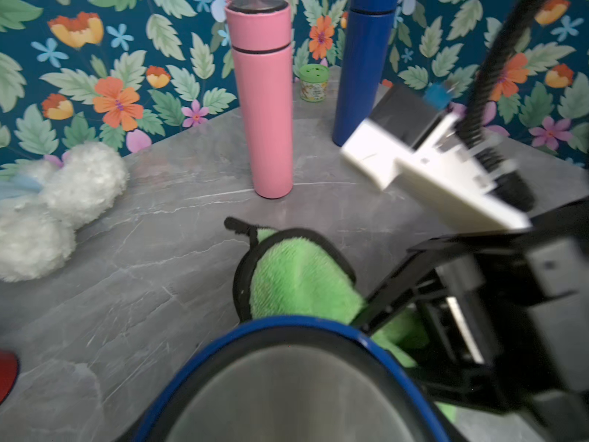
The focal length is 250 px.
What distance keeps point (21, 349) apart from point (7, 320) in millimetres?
46

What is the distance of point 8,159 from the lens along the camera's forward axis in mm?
381

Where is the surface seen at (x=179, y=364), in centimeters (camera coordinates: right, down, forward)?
(-11.6, 13.5, 24.9)

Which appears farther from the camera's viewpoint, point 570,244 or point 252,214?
point 252,214

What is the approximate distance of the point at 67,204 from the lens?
0.973 feet

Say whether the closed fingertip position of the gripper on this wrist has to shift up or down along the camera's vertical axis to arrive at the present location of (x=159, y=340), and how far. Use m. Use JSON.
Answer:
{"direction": "down", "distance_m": 0.068}

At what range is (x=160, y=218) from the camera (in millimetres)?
368

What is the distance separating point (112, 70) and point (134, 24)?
0.251ft

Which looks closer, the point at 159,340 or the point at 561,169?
the point at 159,340

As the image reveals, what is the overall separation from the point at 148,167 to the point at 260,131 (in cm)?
25.5

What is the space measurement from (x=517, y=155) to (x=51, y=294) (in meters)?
0.738

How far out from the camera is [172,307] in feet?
0.935

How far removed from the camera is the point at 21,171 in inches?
13.29

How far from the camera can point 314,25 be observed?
1.987 feet

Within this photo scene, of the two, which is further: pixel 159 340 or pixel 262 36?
pixel 159 340

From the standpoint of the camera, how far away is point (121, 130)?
45.7 cm

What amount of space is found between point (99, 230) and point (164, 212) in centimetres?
8.7

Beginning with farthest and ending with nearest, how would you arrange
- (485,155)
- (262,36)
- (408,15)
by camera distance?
(408,15), (262,36), (485,155)

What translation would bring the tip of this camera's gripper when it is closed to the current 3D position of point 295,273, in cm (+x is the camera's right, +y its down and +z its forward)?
(-0.1, -2.2, 4.6)

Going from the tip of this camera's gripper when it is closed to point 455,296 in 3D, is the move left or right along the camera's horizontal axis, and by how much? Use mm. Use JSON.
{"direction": "right", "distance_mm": 67}

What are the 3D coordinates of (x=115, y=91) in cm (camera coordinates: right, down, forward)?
(-30.5, -20.6, 42.3)

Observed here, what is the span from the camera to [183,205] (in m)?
0.383

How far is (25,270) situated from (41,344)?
0.319ft

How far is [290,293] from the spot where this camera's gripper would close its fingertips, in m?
0.044

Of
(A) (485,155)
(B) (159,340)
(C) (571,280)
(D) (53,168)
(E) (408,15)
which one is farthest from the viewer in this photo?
(E) (408,15)

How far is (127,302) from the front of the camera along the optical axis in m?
0.288

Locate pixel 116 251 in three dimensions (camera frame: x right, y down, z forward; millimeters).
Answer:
(-238, 38, 331)
